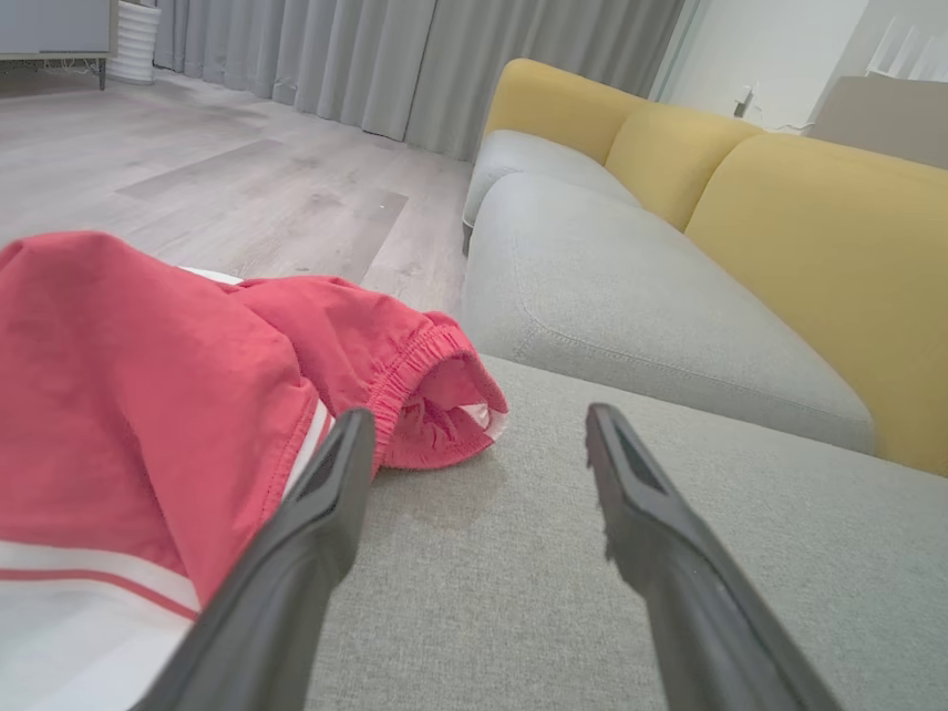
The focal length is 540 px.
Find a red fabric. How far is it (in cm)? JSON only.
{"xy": [85, 405], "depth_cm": 18.0}
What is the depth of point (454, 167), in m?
3.26
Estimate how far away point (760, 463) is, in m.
0.43
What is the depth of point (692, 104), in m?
2.68
